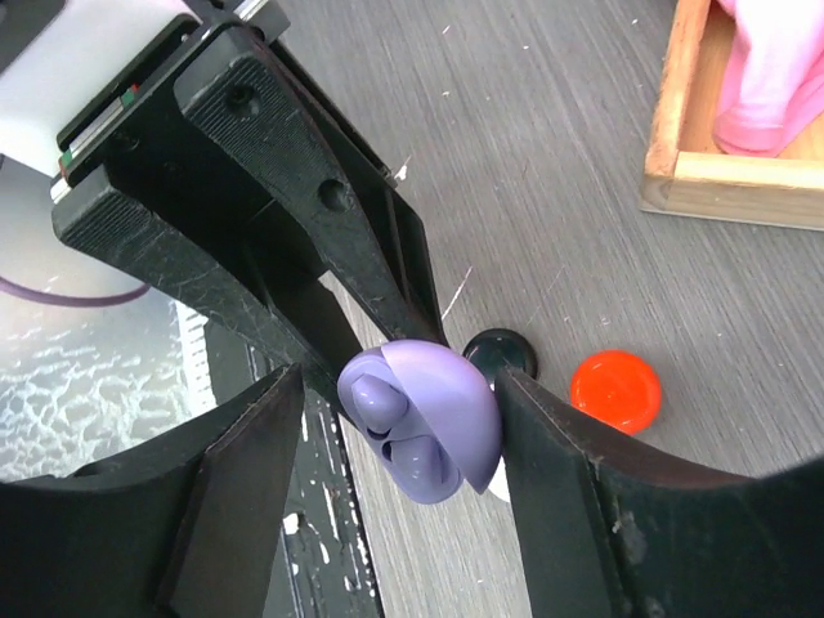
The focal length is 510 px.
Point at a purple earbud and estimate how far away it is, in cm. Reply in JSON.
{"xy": [419, 402], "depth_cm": 12.4}
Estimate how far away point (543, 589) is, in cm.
9.6
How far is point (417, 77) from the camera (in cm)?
39.7
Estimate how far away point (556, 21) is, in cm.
36.1
